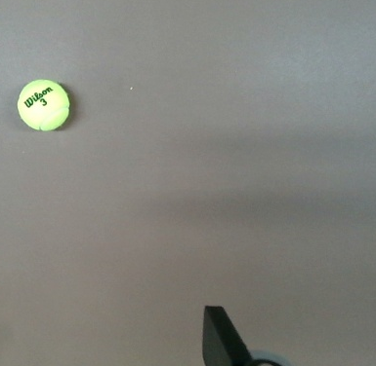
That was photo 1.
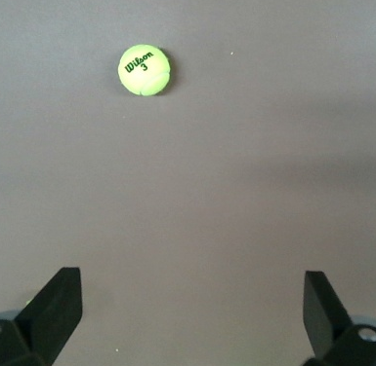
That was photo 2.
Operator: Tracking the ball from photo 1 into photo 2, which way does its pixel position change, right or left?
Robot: right
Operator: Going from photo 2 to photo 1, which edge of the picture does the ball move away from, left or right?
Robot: right
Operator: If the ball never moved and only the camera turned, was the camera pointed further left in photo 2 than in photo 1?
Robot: yes
